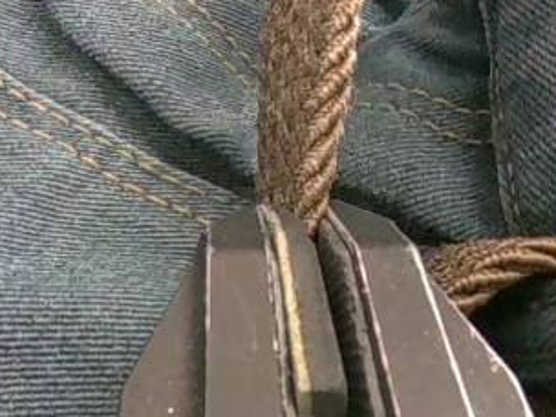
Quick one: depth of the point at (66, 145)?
~128 mm
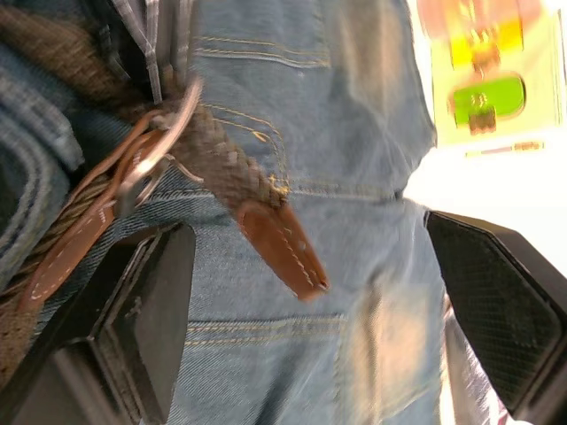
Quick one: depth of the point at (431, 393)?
~415 mm
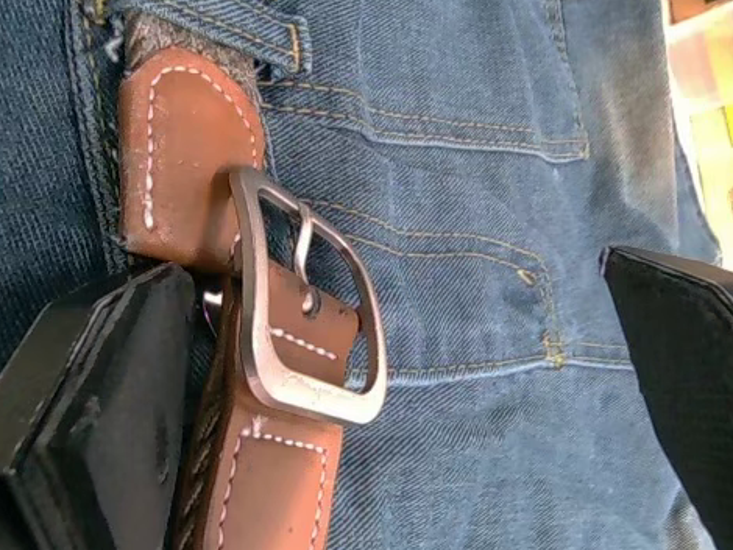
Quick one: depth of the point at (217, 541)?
~90 mm
